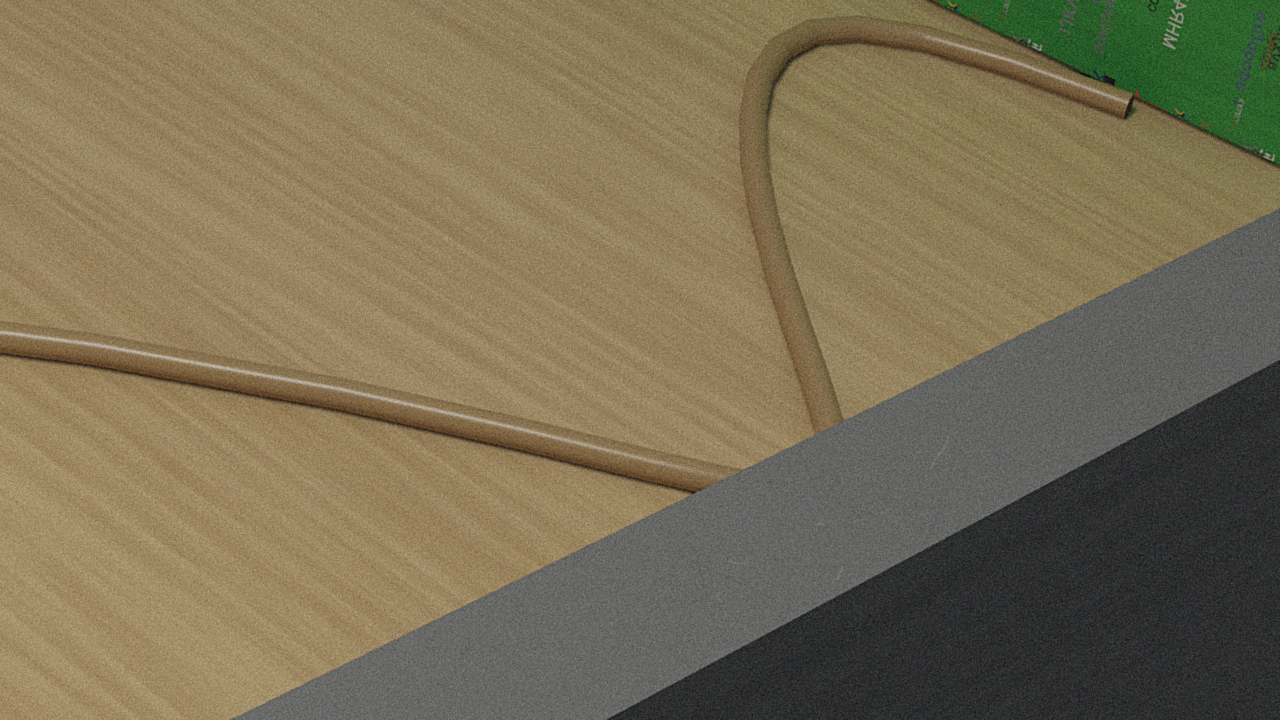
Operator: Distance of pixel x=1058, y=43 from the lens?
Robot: 81.1cm
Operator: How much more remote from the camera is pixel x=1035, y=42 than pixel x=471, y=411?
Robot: 15.7cm
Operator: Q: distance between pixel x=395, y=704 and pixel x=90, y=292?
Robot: 33.5cm
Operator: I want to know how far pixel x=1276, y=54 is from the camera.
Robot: 78.1cm
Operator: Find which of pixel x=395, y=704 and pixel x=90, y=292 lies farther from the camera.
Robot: Pixel x=90, y=292
